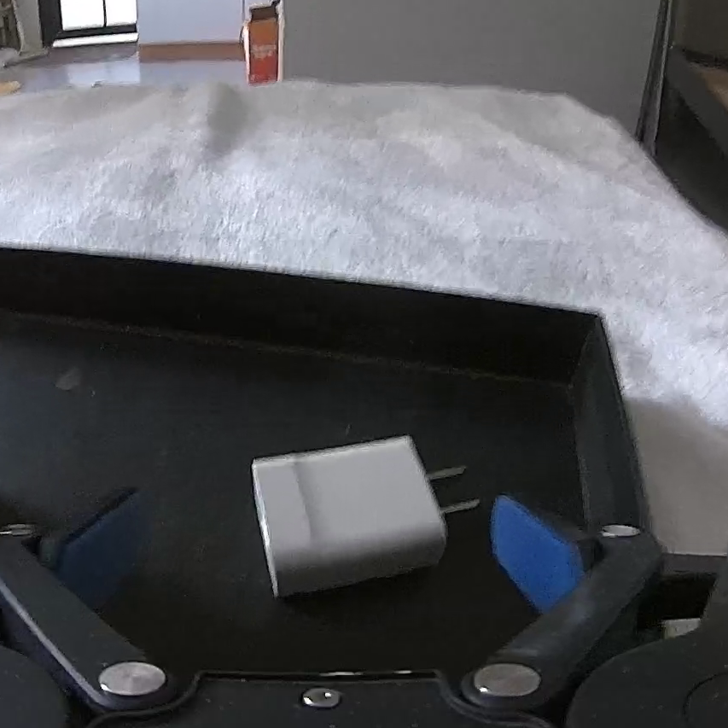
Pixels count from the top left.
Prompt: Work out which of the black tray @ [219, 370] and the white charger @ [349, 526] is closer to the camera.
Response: The white charger.

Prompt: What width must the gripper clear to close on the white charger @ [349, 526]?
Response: 0.043 meters.

